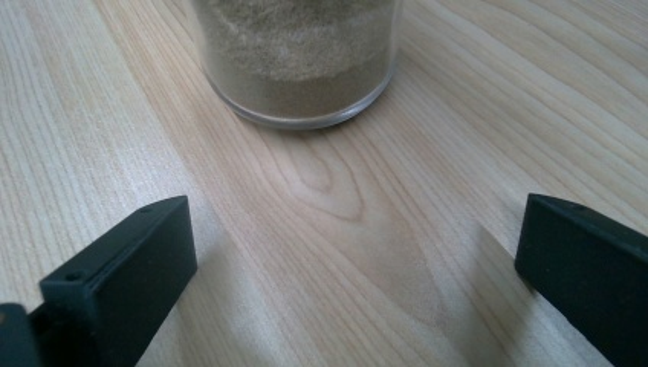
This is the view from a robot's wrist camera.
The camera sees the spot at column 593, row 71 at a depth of seventeen centimetres.
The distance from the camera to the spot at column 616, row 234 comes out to seven centimetres.
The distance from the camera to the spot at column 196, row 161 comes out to fourteen centimetres.
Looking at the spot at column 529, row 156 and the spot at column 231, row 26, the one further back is the spot at column 529, row 156.
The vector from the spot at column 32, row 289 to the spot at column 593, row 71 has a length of twenty-six centimetres.
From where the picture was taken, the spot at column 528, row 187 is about fourteen centimetres away.
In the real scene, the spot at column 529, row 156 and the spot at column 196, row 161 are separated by fifteen centimetres, point to point.
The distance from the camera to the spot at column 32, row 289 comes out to ten centimetres.
